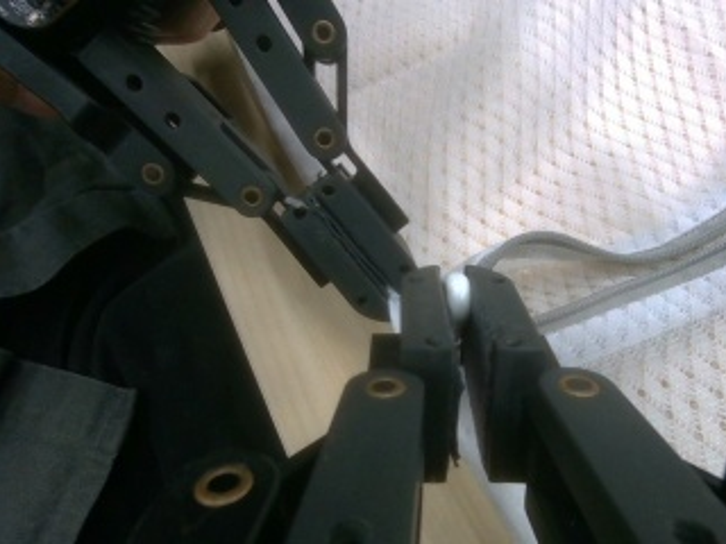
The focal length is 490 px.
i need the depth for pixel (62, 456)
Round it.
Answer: Approx. 20 centimetres
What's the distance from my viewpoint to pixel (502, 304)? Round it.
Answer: Approx. 8 centimetres
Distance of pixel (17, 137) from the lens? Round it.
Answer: Approx. 25 centimetres
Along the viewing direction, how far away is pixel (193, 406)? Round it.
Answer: Approx. 20 centimetres
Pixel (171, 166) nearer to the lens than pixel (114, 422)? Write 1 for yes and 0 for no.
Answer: 1
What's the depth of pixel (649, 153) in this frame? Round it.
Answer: Approx. 15 centimetres
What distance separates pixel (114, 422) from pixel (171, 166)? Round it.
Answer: Approx. 13 centimetres
